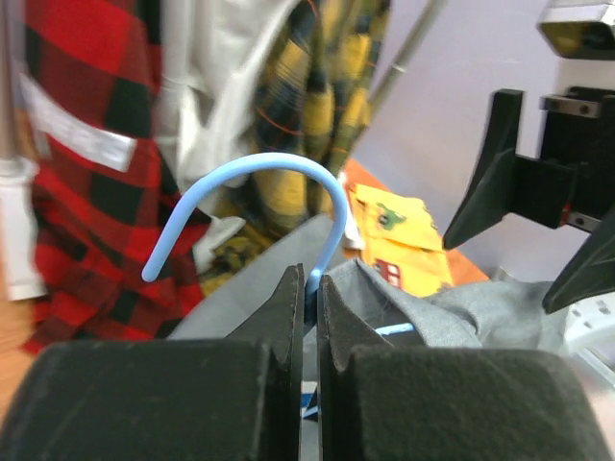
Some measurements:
What is the distance between the camera and the spot at 106,45 (metres)? Answer in JSON. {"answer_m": 0.213}
What is the distance between the camera and the spot at 408,87 (metres)? Answer in JSON. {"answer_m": 0.778}
What is the distance between the camera and the spot at 102,23 (metres)? Answer in JSON. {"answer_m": 0.206}
What is the distance between the camera and the spot at 444,238 (metres)? Answer in JSON. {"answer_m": 0.284}
What is the distance between the camera and the spot at 342,182 (metres)? Answer in JSON. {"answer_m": 0.760}
What is the distance between the camera and the spot at 196,214 (metres)? Answer in JSON. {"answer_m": 0.415}
